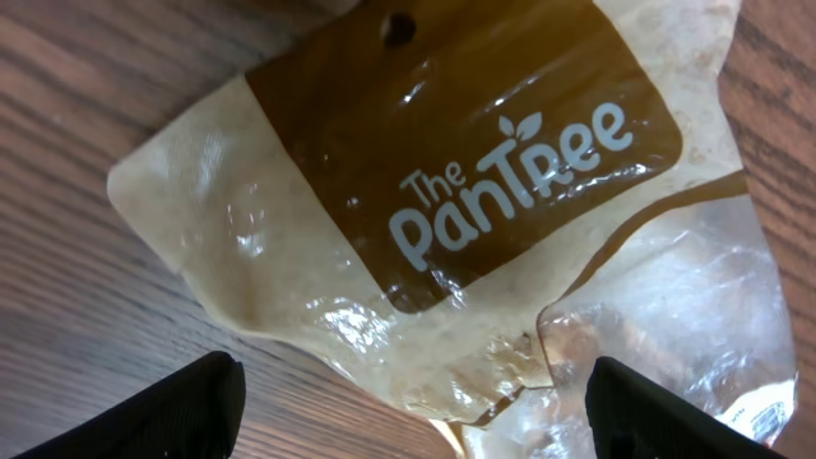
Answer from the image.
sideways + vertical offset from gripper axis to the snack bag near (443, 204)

Right 0.8 centimetres, then up 3.9 centimetres.

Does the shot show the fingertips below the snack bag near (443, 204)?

Yes.

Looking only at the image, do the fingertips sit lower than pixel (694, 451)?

No.

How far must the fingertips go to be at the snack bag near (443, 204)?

4.1 centimetres.

